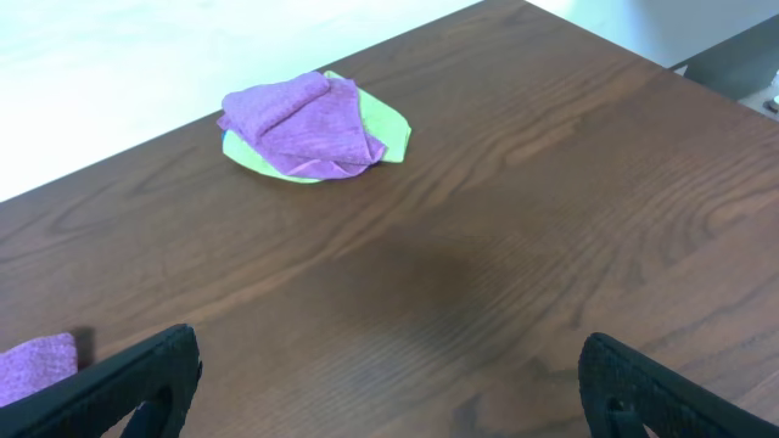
- fingertips to the green cloth at pixel (385, 123) along approach axis (inches): 16.4
- distance from fingertips to the purple cloth at pixel (296, 119) (inches): 15.7
